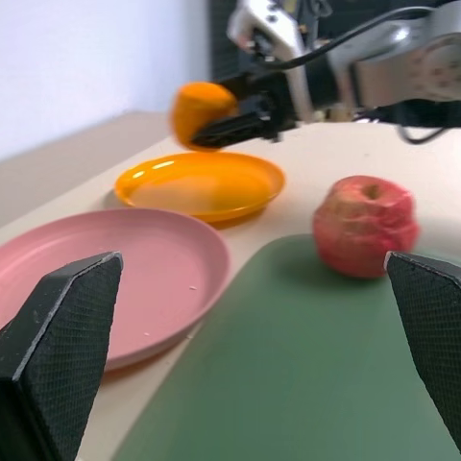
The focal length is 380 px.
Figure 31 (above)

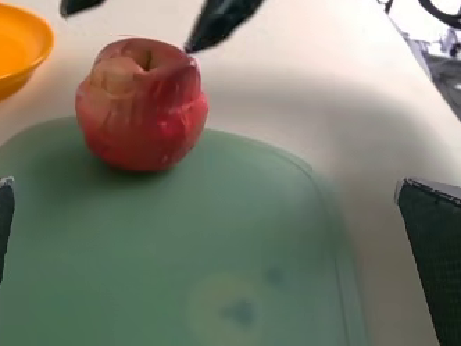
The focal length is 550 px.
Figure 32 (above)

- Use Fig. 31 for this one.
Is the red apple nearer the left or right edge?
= right
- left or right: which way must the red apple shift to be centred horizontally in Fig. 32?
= right
